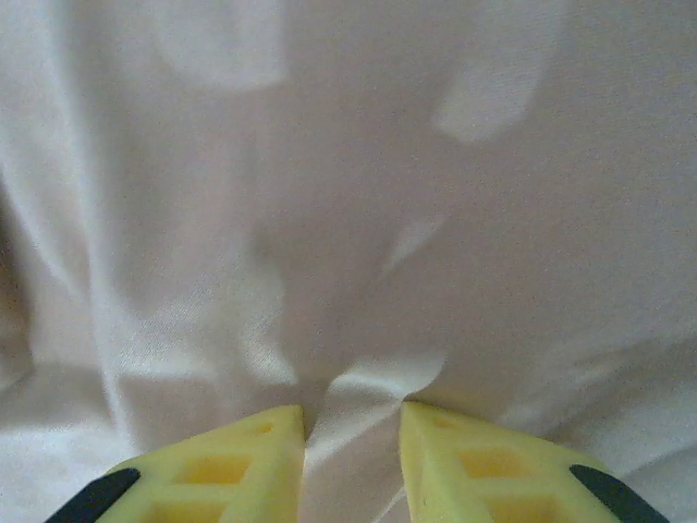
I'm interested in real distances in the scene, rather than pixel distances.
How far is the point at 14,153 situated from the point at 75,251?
0.024 meters

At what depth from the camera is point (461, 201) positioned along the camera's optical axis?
7.7 cm

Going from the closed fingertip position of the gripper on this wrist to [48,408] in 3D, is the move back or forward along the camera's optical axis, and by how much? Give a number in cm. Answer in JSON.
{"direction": "forward", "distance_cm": 1.9}

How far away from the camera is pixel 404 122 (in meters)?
0.075

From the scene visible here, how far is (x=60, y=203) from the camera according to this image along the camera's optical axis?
94 millimetres

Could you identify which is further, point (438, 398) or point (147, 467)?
point (438, 398)

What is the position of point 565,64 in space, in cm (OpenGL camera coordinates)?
(3.4, 3.1, -6.7)

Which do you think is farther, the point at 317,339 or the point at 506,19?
the point at 317,339

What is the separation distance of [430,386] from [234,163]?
0.061 meters

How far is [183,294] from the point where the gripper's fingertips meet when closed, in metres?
0.047

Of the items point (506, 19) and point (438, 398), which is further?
point (438, 398)

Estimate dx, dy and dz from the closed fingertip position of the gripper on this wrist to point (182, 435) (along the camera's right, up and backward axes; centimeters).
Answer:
(-4.3, -0.8, -1.3)

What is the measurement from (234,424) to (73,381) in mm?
56

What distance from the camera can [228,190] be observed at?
85 mm

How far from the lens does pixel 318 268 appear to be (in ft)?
0.283

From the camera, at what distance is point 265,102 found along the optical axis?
7.9cm

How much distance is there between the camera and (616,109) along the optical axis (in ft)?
0.222

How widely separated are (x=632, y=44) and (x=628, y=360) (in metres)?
0.055

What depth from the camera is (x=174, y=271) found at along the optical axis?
9.4cm

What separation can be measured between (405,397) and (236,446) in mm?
35

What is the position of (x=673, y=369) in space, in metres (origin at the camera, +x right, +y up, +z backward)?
(0.060, -0.020, -0.078)

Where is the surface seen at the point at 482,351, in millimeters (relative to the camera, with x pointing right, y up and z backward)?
(27, -18, -85)

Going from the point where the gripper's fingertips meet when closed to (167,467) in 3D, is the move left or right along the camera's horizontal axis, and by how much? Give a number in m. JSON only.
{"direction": "left", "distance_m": 0.029}

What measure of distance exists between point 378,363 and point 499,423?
2.9 cm

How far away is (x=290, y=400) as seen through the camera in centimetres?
9.3
